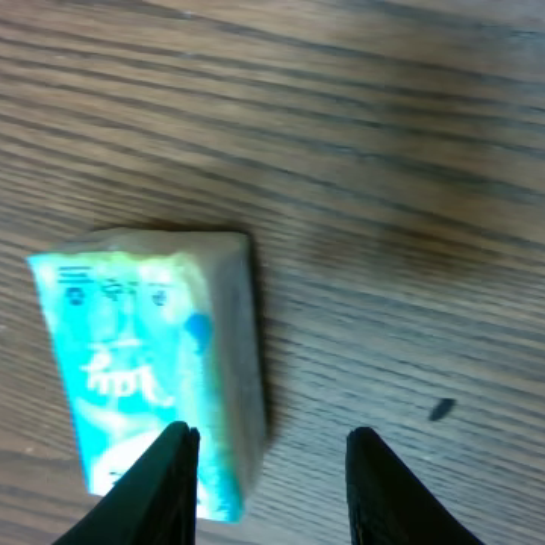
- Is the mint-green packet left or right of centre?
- Left
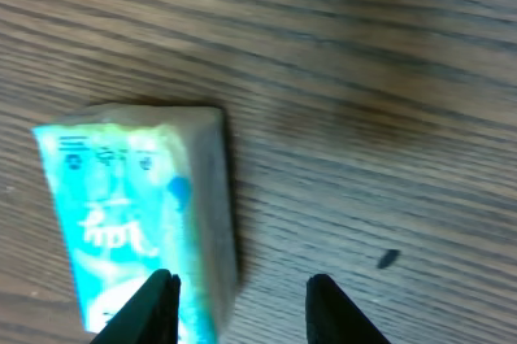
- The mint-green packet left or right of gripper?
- Left
